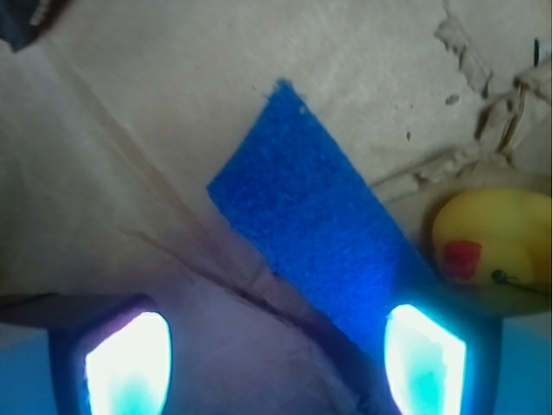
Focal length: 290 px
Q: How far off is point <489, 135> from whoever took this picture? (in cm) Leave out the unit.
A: 7.3
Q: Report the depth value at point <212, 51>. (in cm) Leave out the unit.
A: 7.5
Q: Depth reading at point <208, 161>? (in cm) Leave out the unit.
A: 8.2
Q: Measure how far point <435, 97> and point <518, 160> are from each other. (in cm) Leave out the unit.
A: 3.0
